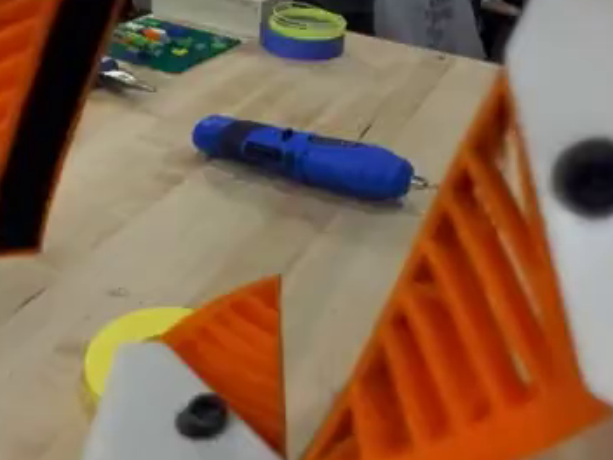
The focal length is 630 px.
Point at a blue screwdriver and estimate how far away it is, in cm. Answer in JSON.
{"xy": [345, 166], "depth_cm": 54.7}
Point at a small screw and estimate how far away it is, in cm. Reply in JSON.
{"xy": [202, 419], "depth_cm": 10.7}
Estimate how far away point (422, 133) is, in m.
0.702
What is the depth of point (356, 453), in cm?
13.8
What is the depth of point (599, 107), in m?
0.099
